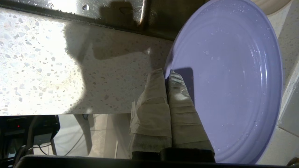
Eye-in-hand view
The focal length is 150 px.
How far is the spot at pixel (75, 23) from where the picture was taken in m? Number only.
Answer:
0.149
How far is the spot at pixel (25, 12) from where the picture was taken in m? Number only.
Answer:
0.133
